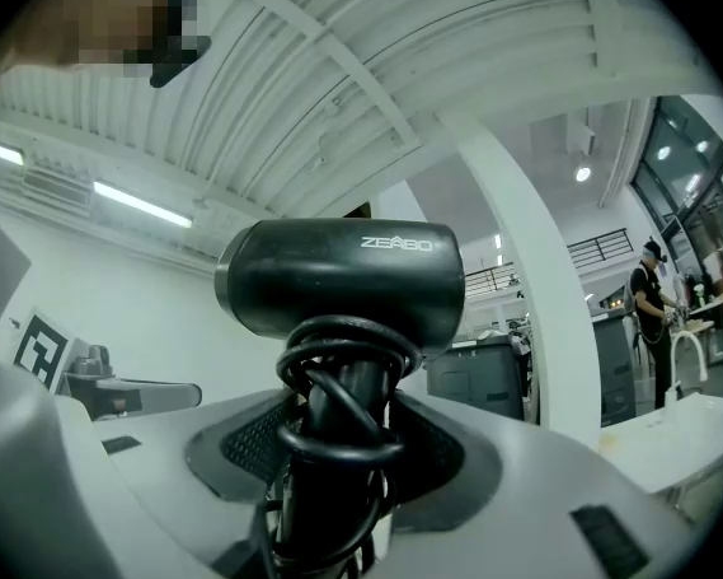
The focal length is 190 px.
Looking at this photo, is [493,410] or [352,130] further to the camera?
[352,130]

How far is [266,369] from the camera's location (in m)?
3.127

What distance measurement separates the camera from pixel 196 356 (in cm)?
219.6

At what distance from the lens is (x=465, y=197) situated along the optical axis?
3.268m

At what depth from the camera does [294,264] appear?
0.086 metres

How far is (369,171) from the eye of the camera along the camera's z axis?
57.39 inches

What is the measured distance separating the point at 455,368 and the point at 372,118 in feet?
6.080

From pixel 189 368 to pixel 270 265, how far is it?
11.040ft

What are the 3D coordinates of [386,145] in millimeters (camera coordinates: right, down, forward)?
(243, -1262, 1473)

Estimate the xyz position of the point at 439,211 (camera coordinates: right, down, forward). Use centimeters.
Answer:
(157.2, -155.2, 362.7)

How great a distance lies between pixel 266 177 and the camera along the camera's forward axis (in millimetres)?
1613

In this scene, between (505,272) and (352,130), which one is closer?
(352,130)

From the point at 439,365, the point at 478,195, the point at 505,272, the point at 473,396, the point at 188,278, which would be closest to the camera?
the point at 473,396

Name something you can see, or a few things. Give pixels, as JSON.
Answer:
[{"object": "dryer", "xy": [338, 276]}]

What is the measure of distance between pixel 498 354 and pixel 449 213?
3.502m

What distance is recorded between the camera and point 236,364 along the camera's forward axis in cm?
271.9

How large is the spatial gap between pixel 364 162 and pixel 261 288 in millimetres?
1887

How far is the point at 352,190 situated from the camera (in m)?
1.606
